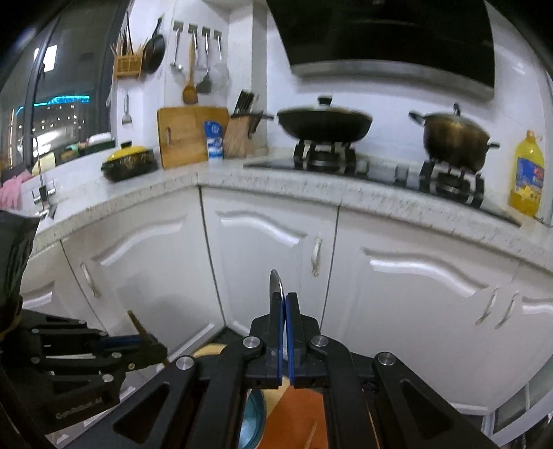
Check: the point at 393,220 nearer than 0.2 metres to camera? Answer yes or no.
no
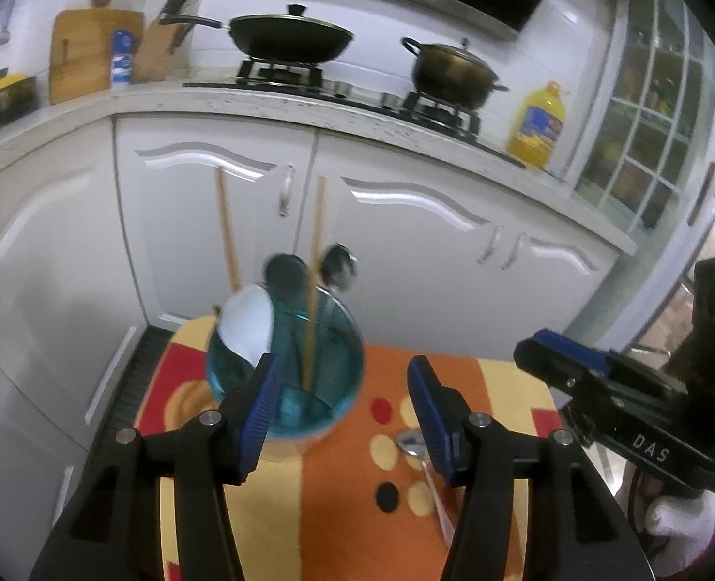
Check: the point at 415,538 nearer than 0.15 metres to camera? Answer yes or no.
no
